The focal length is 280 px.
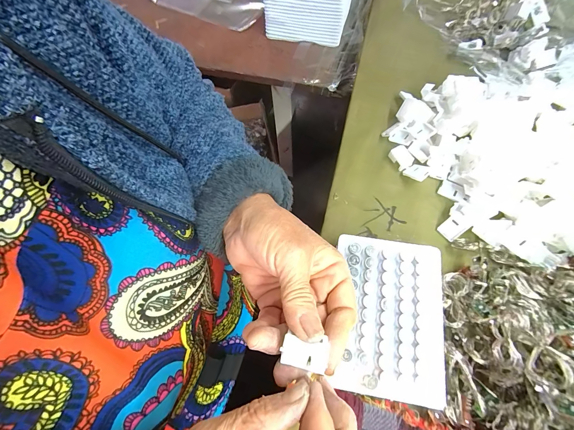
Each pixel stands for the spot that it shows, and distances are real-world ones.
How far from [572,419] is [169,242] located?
0.316m

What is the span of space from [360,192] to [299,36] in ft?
1.051

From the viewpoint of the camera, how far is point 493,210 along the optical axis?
0.285 metres

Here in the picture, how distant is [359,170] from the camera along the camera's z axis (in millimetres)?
329

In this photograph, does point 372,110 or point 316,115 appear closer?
point 372,110

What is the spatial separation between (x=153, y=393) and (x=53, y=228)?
141 mm

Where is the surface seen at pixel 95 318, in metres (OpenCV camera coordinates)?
(-0.127, 0.069, 0.186)

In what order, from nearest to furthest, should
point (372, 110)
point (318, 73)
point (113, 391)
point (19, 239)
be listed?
point (19, 239) → point (113, 391) → point (372, 110) → point (318, 73)

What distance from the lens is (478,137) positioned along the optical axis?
306 millimetres

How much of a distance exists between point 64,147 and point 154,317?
0.469 ft

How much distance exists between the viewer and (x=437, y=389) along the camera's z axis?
22.0cm

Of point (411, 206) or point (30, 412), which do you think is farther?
point (411, 206)

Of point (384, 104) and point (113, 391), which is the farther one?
point (384, 104)

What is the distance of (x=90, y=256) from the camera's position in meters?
0.183

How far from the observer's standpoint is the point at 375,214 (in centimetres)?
31.1

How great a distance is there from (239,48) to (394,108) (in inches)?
11.51

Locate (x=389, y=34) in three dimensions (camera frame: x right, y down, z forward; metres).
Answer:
(0.153, -0.270, 0.417)

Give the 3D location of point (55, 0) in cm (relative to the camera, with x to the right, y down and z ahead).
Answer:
(-12.9, -11.9, 15.6)

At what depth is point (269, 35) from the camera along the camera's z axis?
48.9cm

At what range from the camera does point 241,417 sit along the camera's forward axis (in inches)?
5.52

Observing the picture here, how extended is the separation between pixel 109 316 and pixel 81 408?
2.09 inches

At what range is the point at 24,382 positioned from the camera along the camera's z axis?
0.495 ft

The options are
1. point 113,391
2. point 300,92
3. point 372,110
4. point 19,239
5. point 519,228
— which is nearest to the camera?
point 19,239
